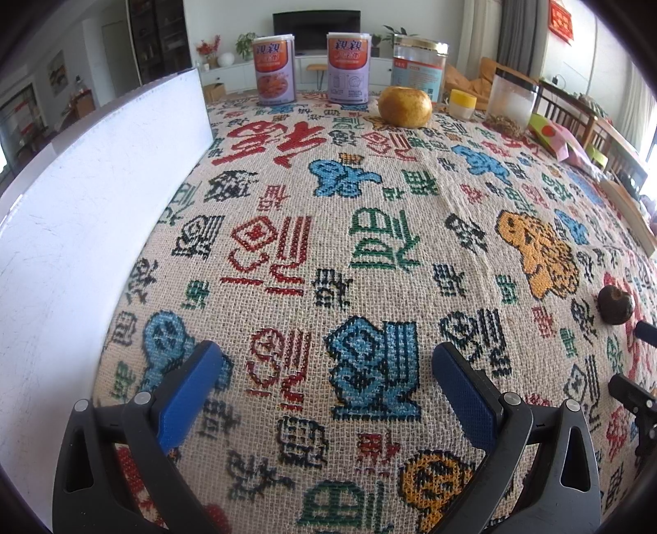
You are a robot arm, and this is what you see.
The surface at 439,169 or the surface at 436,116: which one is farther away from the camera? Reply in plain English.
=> The more distant is the surface at 436,116.
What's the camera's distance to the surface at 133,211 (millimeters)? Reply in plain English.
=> 139 millimeters, roughly.
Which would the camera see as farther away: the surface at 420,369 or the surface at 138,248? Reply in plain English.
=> The surface at 138,248, it's more distant.
